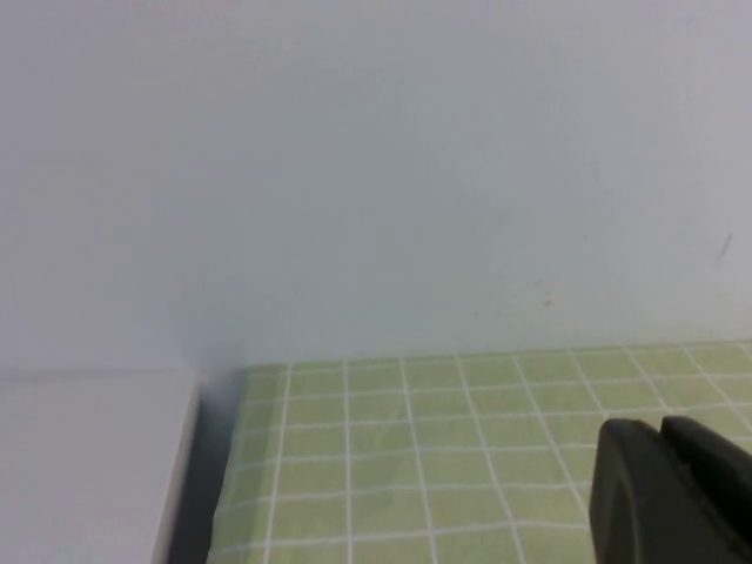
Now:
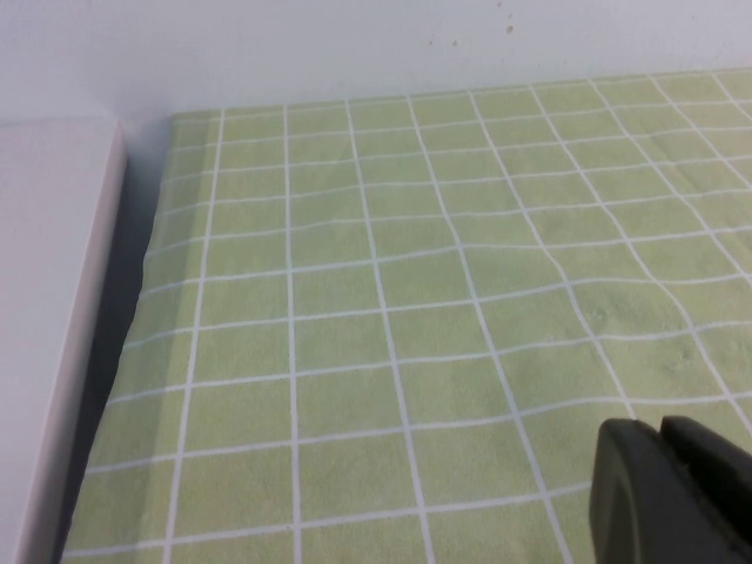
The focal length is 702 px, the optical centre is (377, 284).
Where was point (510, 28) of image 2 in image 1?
[550, 302]
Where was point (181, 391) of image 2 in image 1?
out of view
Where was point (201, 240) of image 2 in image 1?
[268, 500]
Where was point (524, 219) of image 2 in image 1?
[572, 493]
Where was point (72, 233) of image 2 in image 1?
[150, 488]
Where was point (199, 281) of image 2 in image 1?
[265, 545]
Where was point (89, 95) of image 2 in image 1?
[175, 350]
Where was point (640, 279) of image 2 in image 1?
out of view
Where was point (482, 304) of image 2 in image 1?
out of view
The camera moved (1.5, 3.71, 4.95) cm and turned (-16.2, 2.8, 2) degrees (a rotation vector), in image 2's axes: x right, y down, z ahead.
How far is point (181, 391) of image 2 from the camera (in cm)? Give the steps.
Match in image 1: out of view, so can't triangulate
Depth ≈ 32.7 cm
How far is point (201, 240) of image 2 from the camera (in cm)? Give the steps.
Match in image 1: (268, 500)
Lens distortion: small
Without the rotation = (268, 500) rotated by (16.2, -2.8, -2) degrees = (242, 300)
Disparity in y = 300 - 240 = 60 px
Pixels from centre = 300 - 284 = 16 px
Depth = (focal length · move down - pixels from centre · move ahead) / disparity = (702 · 3.71 - 16 · 4.95) / 60 = (2604.42 - 79.2) / 60 = 2525.22 / 60 = 42.1 cm
